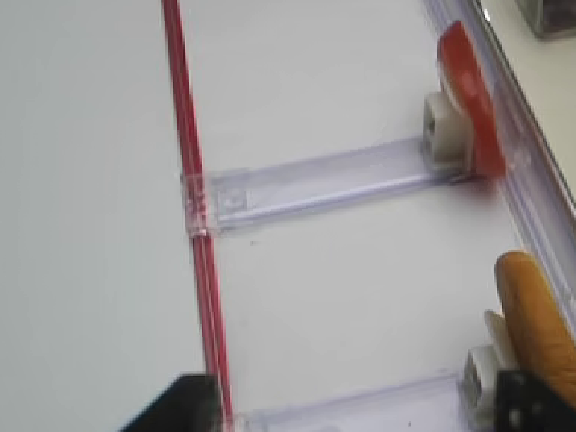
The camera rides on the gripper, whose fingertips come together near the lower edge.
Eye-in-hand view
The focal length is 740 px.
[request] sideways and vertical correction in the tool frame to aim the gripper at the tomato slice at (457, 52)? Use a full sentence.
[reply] To line the gripper up with the tomato slice at (457, 52) in its own frame, it should move 5.4 centimeters to the right and 2.9 centimeters up.
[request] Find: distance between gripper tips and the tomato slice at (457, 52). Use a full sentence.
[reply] The tomato slice at (457, 52) is located 28.2 centimeters from the end effector's fingertips.
